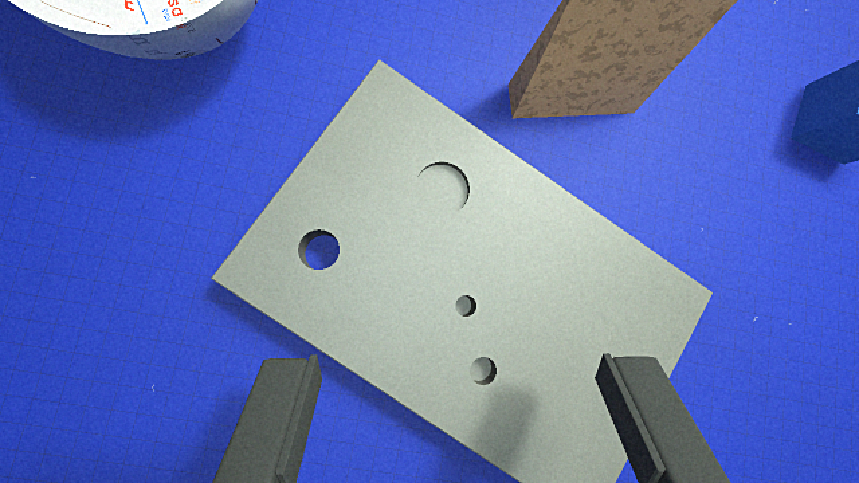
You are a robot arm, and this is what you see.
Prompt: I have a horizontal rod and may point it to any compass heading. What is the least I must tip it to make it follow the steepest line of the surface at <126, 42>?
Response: 84°

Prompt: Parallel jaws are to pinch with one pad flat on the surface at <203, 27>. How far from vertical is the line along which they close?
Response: 82°

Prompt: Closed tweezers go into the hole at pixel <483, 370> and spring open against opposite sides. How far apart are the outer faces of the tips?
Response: 1cm

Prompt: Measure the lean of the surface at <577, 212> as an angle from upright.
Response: 90°

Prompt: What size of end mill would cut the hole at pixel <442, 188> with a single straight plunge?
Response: 2cm

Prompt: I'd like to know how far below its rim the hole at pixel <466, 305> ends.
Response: 1cm

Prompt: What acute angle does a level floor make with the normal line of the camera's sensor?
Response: 80°

